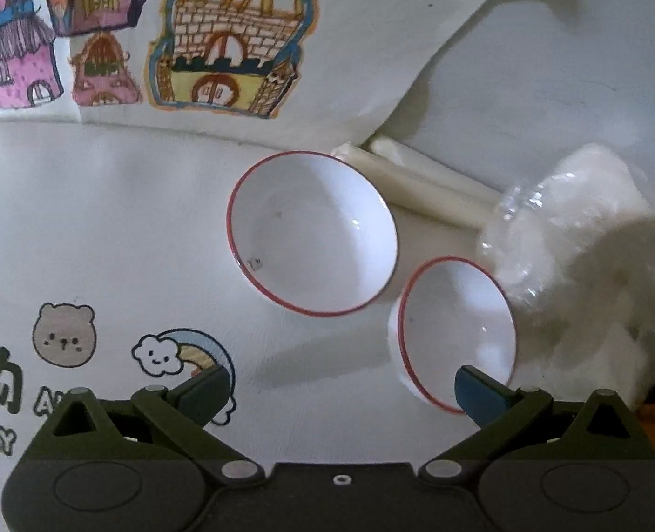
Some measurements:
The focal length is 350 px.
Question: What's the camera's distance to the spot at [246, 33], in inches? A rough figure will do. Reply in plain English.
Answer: Measured from the camera, the spot at [246, 33] is 6 in away.

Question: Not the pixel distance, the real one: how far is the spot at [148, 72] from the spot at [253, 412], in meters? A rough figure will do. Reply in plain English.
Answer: The real-world distance between the spot at [148, 72] and the spot at [253, 412] is approximately 0.19 m.

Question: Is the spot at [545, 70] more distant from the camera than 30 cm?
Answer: no

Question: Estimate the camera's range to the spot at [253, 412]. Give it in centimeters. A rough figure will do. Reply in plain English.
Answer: The spot at [253, 412] lies at roughly 16 cm from the camera.

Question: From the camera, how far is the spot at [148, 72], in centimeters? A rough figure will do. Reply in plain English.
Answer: The distance between the lens and the spot at [148, 72] is 16 cm.

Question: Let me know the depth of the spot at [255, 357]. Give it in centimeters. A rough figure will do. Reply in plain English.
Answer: The spot at [255, 357] has a depth from the camera of 17 cm.

